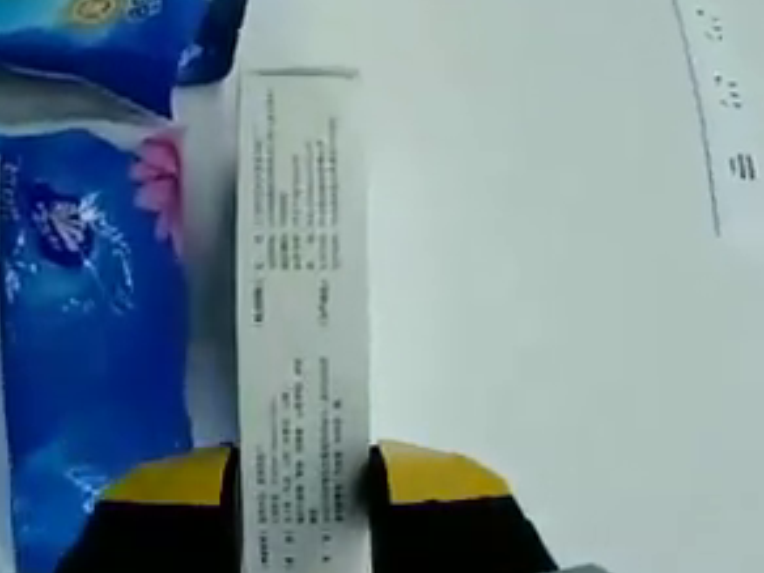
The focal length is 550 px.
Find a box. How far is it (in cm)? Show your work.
Pixel: (299, 205)
Opposite edges: (240, 332), (368, 330)
Size in the image = √((368 - 240)² + (332 - 330)²) = 128 px
Physical size ≈ 2.7 cm
Distance = focal length · physical size / size in the image = 550 · 2.7 / 128 = 11.6 cm
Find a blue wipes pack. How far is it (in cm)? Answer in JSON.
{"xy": [17, 257], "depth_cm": 10.5}
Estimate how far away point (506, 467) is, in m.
0.177
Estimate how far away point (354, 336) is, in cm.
11.3
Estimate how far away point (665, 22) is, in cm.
23.4
